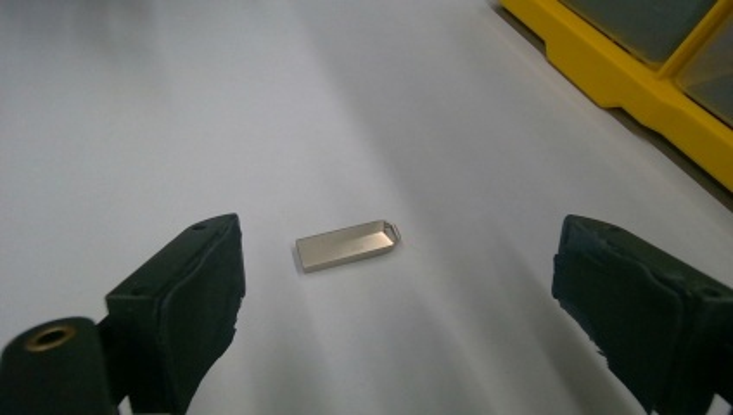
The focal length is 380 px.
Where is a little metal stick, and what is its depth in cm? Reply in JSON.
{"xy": [346, 244], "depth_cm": 14.2}
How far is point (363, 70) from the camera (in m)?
0.212
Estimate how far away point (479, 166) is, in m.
0.175
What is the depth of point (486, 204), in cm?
16.2
